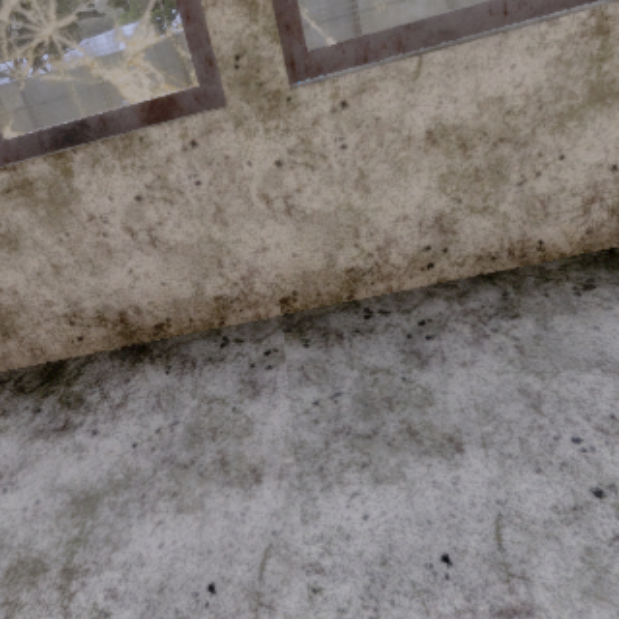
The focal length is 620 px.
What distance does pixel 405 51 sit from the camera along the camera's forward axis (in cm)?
193

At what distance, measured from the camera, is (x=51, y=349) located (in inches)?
92.1

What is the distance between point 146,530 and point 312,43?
2117cm

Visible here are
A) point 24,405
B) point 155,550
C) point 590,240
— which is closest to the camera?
point 155,550

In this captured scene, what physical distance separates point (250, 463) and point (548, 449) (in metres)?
0.75

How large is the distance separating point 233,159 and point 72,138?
54cm

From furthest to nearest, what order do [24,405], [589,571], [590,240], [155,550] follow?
[590,240] → [24,405] → [155,550] → [589,571]

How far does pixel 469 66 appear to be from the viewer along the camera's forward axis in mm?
1948

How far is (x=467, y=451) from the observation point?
1.66 meters

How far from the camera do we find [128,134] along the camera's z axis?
1.93 m

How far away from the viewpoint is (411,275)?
7.59ft

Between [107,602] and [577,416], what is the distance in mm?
1246

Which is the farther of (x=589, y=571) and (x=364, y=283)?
(x=364, y=283)

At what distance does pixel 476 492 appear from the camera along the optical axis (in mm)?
1555

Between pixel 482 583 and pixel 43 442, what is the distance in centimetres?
137

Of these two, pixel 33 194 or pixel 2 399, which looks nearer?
pixel 33 194

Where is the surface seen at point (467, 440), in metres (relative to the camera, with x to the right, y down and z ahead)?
(0.39, 0.33, 1.70)

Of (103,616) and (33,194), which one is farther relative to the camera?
(33,194)

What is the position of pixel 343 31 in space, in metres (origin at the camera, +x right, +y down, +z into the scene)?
(0.97, -9.12, 20.48)

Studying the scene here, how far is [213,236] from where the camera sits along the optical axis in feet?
7.07

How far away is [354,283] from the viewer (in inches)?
90.9

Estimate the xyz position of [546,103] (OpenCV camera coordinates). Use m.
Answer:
(0.70, -0.64, 2.04)

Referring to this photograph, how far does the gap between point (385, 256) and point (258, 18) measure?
0.91m
